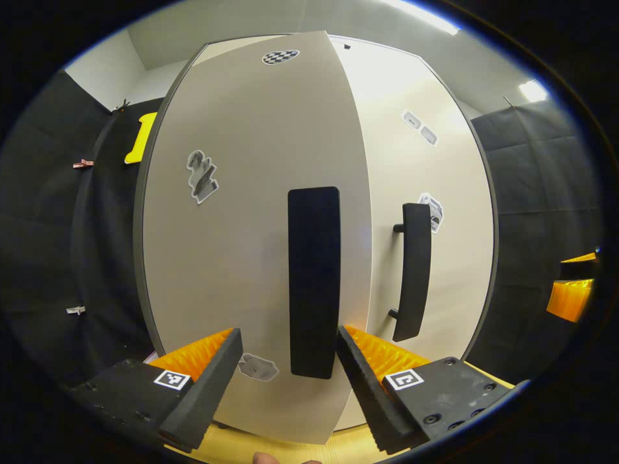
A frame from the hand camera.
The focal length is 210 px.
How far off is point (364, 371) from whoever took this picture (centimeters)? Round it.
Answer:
Around 8 centimeters
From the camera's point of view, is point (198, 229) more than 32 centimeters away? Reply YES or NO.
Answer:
NO
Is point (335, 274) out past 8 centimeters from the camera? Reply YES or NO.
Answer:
YES
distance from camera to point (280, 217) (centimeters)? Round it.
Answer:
Around 16 centimeters
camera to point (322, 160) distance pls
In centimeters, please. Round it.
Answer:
Around 15 centimeters
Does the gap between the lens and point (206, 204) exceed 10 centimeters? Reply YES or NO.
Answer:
YES
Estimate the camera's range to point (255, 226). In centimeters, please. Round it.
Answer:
Around 16 centimeters
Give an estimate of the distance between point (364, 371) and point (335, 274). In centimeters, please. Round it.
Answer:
Around 7 centimeters
